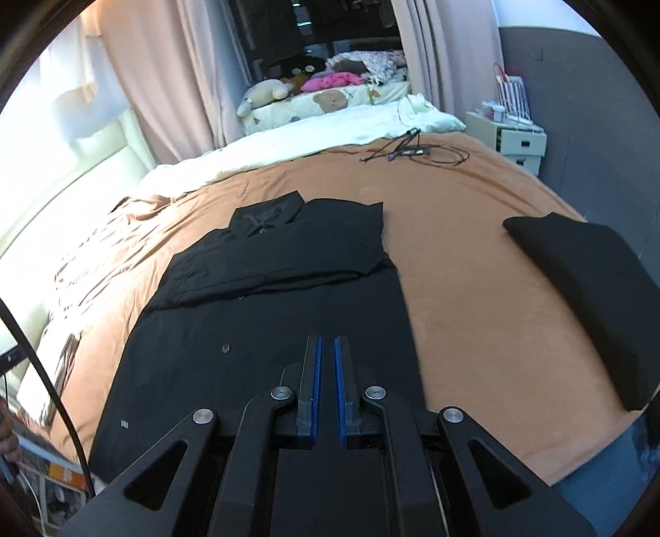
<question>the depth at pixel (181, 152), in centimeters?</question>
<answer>roughly 135.2 cm</answer>
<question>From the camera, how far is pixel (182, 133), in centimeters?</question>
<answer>roughly 127.3 cm</answer>
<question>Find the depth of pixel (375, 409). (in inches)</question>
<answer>roughly 2.8 in</answer>
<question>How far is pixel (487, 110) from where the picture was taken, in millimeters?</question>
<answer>roughly 1155 mm</answer>
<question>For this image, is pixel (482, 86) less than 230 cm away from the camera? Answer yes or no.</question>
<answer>yes</answer>
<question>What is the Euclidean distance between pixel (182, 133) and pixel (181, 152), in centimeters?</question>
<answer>roughly 13.4 cm</answer>
